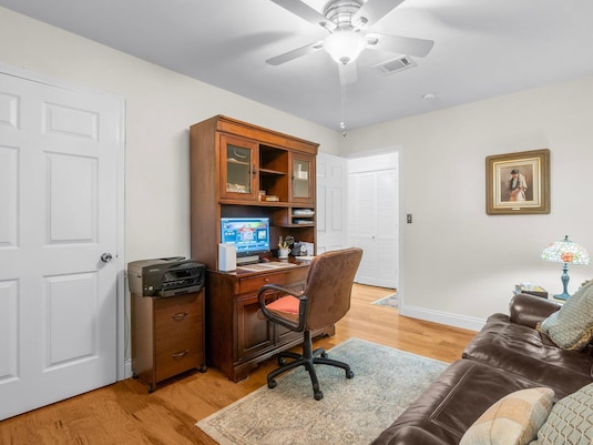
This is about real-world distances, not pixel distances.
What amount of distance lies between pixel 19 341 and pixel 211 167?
170 cm

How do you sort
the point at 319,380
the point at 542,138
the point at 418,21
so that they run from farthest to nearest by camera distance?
the point at 542,138, the point at 319,380, the point at 418,21

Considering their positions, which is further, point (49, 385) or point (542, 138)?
point (542, 138)

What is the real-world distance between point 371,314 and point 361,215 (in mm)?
2263

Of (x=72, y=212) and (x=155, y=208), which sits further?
(x=155, y=208)

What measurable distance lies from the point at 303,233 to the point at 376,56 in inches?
77.0

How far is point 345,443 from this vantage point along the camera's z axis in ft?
5.56

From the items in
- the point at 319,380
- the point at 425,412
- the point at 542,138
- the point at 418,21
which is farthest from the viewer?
the point at 542,138

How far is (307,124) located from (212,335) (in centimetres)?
287

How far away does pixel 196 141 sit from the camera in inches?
110

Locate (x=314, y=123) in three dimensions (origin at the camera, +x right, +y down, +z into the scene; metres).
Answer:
(0.26, -1.36, 4.26)

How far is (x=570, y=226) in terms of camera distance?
9.03 ft

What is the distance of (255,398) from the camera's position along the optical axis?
7.05ft

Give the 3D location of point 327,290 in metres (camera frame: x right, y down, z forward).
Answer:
(0.23, 0.49, 2.22)

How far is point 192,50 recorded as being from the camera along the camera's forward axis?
245 centimetres

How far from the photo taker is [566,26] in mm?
1962

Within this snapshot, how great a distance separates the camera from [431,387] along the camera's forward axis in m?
1.35

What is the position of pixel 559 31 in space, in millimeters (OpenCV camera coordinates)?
(1825, -1323, 2024)

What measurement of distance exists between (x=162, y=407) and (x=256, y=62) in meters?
2.66

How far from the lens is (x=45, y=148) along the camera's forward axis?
2189 millimetres

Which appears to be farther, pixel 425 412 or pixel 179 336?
pixel 179 336

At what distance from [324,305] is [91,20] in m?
2.49

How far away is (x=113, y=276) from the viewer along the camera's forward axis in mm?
2471
